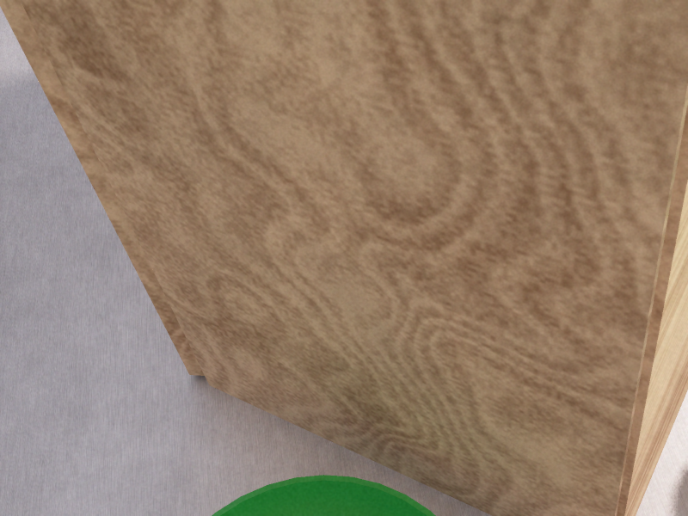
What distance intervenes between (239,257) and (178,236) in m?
0.036

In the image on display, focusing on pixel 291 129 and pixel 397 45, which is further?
pixel 291 129

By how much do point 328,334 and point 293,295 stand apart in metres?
0.027

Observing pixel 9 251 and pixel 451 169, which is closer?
pixel 451 169

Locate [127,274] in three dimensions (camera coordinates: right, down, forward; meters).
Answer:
(-0.145, 0.011, 0.656)

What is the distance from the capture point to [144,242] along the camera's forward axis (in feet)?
1.580

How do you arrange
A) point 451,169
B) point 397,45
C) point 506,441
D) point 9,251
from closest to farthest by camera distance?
1. point 397,45
2. point 451,169
3. point 506,441
4. point 9,251

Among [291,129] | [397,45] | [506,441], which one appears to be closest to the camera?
[397,45]

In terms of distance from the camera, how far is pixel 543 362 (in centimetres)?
37.3

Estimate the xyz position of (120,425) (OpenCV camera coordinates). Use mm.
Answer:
(-133, 100, 584)

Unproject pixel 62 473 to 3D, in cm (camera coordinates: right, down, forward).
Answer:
(-16.4, 12.5, 57.0)

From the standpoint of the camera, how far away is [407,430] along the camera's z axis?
489mm

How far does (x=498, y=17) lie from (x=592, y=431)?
20.0 centimetres

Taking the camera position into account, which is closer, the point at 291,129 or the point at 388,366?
the point at 291,129

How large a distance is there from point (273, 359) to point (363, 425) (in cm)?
5.9

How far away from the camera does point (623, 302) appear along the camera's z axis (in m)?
0.319

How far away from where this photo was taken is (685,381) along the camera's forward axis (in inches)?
20.06

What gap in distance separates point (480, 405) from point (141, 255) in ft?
0.627

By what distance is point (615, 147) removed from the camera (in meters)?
0.269

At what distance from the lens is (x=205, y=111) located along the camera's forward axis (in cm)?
36.3

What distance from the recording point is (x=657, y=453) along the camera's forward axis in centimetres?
49.9

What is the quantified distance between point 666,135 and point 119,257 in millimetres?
475

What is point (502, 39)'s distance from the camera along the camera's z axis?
260 mm
